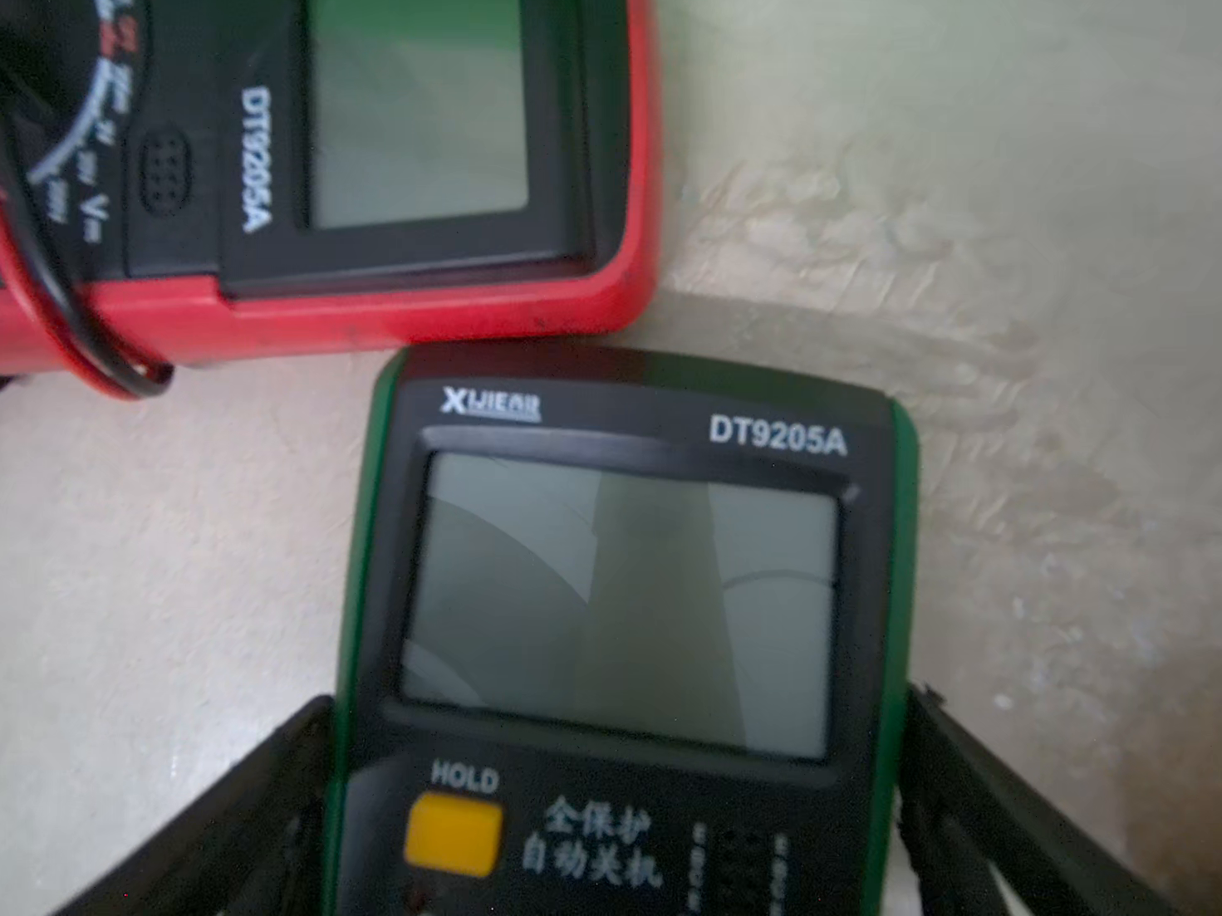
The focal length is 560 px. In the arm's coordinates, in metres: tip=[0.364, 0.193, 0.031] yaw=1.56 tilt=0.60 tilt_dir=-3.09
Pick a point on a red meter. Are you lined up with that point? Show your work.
Red meter: at (349, 134)
Going straight down, the gripper lands at: (621, 733)
Offset right in the picture ≈ -0.041 m
Offset up in the picture ≈ 0.088 m
Picture right, in the arm's axes = (cos(yaw), sin(yaw)) = (cos(1.56), sin(1.56)) = (0.011, 1.000)
Picture up, in the arm's axes = (-sin(yaw), cos(yaw)) = (-1.000, 0.011)
Move = offset right × picture right + offset up × picture up = -0.041 × (0.011, 1.000) + 0.088 × (-1.000, 0.011) = (-0.088, -0.040) m
Target = tip + move = (0.364, 0.193) + (-0.088, -0.040) = (0.276, 0.153) m
Distance to move = √((-0.088)² + (-0.040)²) = 0.097 m
Lined up (within 0.02 m)? 0.097 ≥ 0.02, so no
